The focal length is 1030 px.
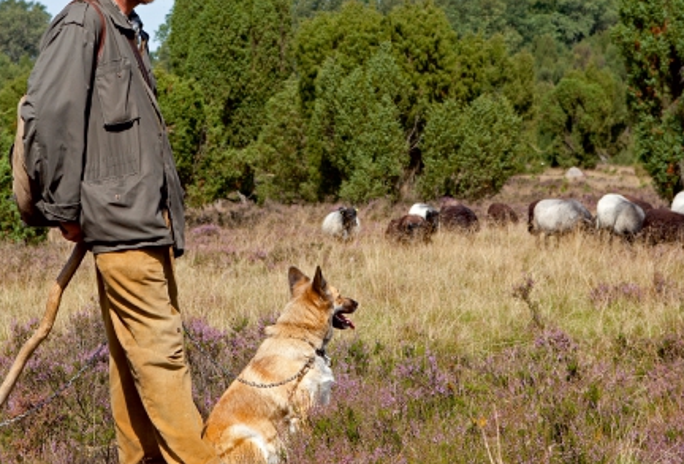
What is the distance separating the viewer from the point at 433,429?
19.7 feet

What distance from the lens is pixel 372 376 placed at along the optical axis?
726 cm

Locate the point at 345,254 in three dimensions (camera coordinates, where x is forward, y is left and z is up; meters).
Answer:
(14.89, -0.05, -0.32)

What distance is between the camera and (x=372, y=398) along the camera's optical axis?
6.51m

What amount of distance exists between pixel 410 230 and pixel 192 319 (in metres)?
8.26

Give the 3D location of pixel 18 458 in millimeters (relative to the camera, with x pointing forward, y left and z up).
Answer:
(6073, 1947, -1366)

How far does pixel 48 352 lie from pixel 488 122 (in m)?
23.5

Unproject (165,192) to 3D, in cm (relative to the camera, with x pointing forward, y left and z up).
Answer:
(460, 80, 18)

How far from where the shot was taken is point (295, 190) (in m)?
32.6

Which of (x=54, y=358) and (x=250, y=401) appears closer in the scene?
(x=250, y=401)

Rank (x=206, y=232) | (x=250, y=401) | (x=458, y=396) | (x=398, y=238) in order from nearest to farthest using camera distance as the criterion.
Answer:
(x=250, y=401)
(x=458, y=396)
(x=398, y=238)
(x=206, y=232)

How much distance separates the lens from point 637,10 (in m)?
24.2

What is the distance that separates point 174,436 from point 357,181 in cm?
2364

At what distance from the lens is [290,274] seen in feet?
21.5

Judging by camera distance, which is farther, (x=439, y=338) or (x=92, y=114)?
(x=439, y=338)

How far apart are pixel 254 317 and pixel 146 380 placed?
4.76 meters

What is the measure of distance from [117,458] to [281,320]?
1256 millimetres

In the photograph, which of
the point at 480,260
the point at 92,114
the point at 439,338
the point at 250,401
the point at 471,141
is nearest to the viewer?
the point at 92,114

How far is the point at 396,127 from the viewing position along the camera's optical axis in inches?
1132

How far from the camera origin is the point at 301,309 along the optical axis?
6224 millimetres

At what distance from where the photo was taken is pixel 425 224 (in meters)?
17.7

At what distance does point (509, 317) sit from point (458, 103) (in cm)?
2239

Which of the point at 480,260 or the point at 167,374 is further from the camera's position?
the point at 480,260
